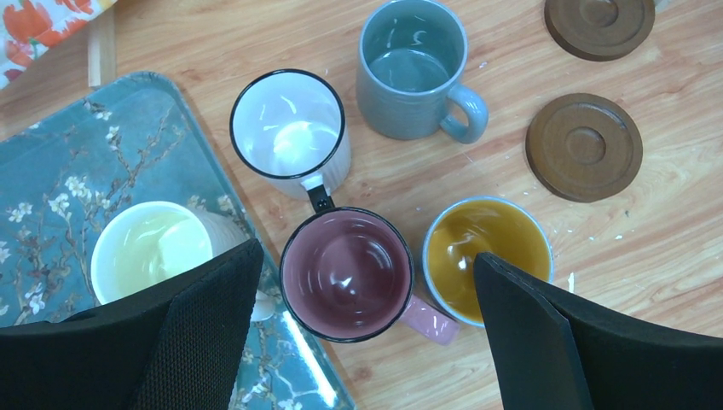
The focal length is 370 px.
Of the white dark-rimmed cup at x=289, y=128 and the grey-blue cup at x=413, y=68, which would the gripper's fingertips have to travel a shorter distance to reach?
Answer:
white dark-rimmed cup
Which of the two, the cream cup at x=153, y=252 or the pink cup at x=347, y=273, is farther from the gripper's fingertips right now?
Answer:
cream cup
